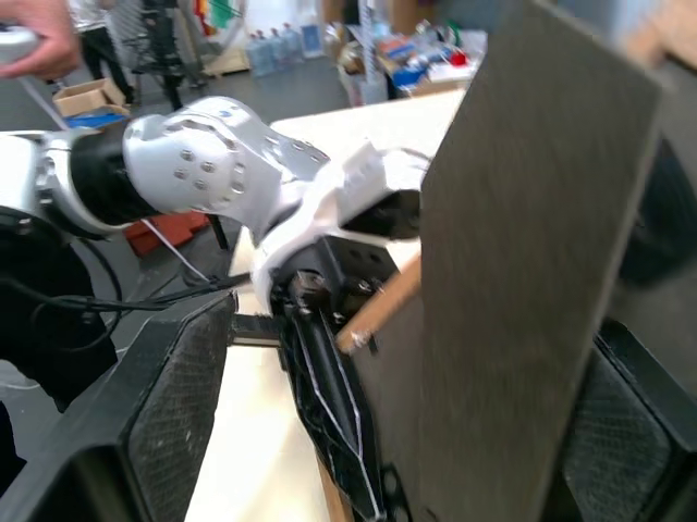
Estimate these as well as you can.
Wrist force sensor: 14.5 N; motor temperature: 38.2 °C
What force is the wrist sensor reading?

The wrist force sensor reads 14.5 N.

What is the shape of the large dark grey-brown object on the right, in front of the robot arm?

A flat, rectangular panel.

Judge whether the spot at column 523, row 272 lies more than 3 centimetres away from the camera. Write 1 for yes and 0 for no.

1

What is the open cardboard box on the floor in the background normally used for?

It is normally used for storing or carrying things.

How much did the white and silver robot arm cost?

Can't tell from the photo.

Tell me how far into the scene the point at column 363, row 291 sits, measured from the camera. (Unit: cm) Round it. Spell it out.

Seventeen centimetres.

